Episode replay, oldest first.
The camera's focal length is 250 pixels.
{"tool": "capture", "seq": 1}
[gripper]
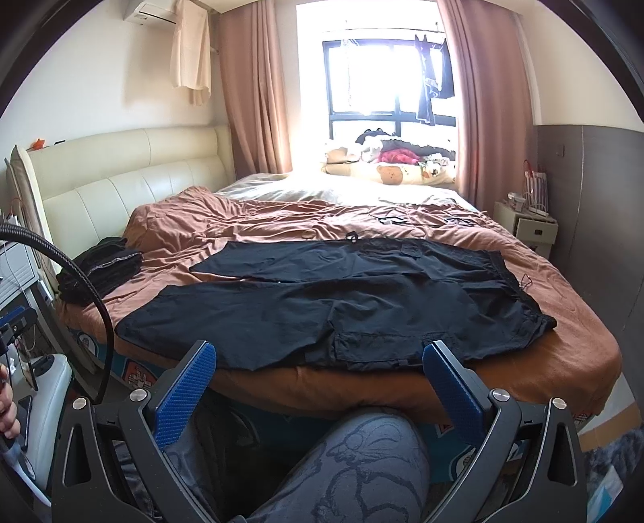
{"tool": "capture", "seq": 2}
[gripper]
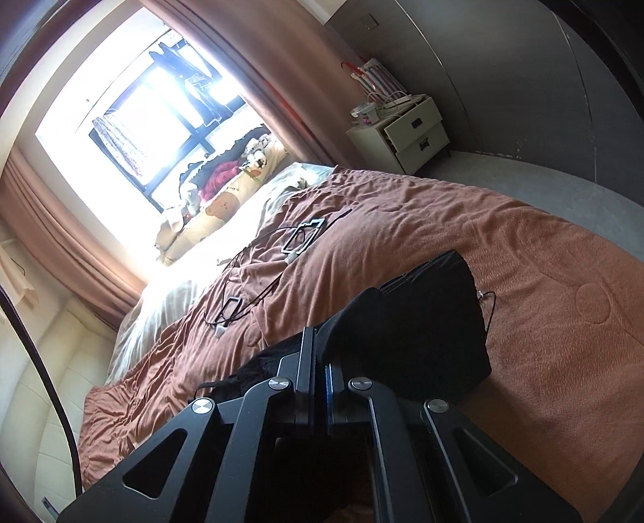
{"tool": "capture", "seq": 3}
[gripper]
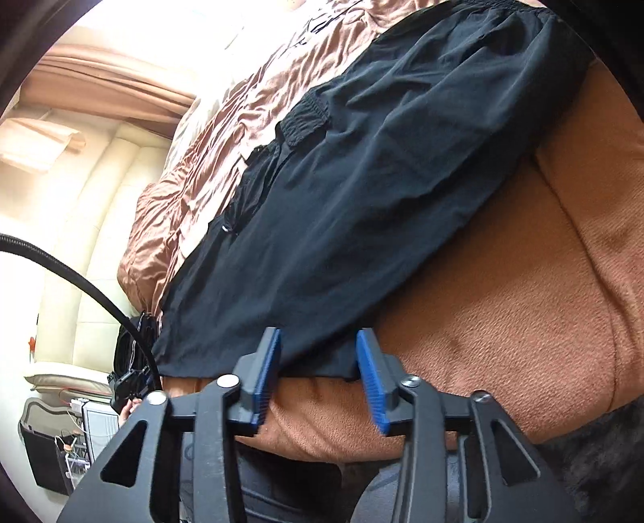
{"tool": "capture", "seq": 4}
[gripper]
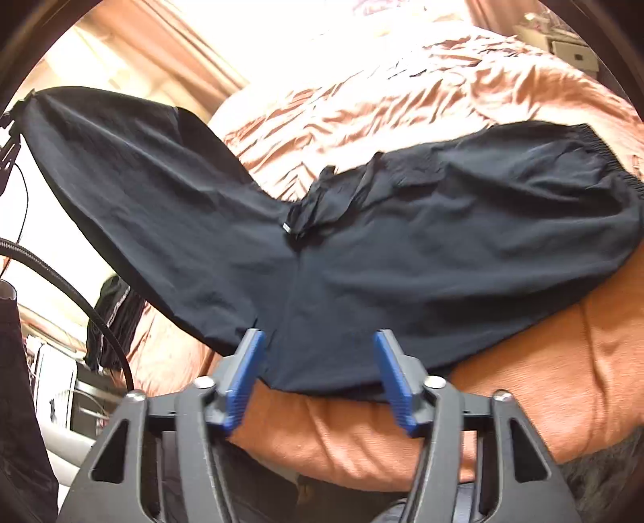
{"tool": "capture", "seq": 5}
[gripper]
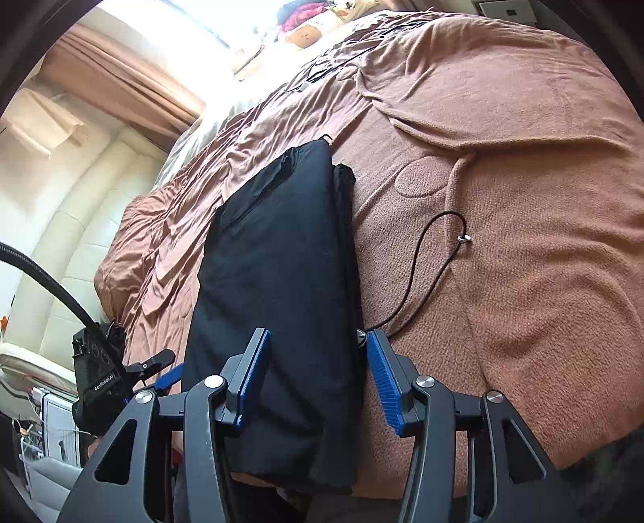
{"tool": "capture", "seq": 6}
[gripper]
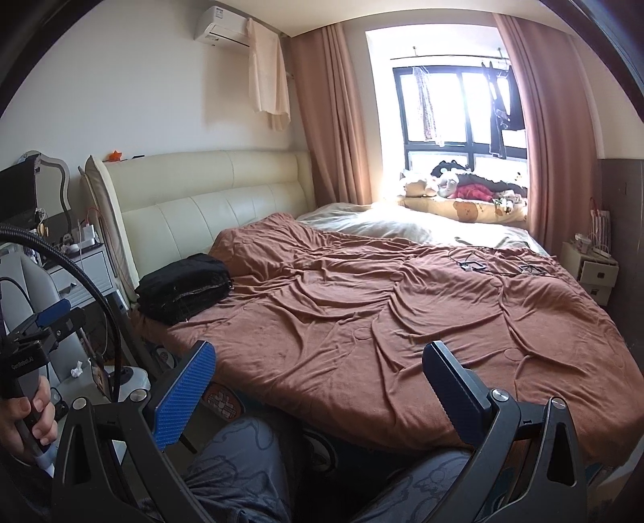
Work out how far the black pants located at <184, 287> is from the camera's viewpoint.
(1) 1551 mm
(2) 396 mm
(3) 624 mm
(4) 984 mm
(3) 624 mm
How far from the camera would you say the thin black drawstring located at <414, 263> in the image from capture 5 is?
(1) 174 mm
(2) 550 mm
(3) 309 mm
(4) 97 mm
(1) 174 mm
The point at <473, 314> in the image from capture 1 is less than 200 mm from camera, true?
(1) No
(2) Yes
(1) No
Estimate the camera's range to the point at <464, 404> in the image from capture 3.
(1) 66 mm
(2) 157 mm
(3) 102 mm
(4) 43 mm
(1) 66 mm
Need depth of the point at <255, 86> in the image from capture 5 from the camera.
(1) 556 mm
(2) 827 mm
(2) 827 mm
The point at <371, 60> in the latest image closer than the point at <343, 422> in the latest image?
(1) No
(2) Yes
(1) No
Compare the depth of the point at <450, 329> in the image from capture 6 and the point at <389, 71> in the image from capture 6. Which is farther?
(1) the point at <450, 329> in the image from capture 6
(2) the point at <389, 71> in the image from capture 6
(2) the point at <389, 71> in the image from capture 6
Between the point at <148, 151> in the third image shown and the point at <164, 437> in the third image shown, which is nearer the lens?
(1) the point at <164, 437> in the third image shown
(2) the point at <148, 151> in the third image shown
(1) the point at <164, 437> in the third image shown
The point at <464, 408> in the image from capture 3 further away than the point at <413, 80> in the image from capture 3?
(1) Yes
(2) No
(2) No
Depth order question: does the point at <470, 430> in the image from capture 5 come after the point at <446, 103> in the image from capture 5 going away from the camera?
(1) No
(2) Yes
(1) No
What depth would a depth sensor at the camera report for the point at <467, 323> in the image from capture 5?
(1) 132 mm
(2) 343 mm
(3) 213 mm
(1) 132 mm
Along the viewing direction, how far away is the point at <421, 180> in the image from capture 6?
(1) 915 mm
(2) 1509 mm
(2) 1509 mm
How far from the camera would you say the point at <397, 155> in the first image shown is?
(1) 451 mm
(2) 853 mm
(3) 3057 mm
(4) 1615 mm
(4) 1615 mm
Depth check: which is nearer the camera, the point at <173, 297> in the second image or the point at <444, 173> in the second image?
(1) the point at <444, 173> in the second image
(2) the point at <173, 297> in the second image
(2) the point at <173, 297> in the second image
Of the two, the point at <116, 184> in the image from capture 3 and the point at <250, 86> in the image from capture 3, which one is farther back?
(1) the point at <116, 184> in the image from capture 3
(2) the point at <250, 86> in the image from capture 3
(1) the point at <116, 184> in the image from capture 3
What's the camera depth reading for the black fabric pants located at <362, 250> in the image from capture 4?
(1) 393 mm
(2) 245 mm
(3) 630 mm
(2) 245 mm
